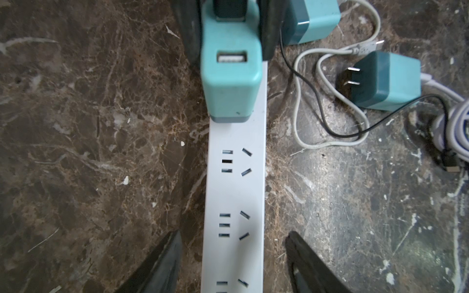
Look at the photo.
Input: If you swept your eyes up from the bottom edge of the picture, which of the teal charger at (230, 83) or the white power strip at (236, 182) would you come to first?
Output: the white power strip
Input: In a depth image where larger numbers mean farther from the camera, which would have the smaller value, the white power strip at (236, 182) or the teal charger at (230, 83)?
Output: the teal charger
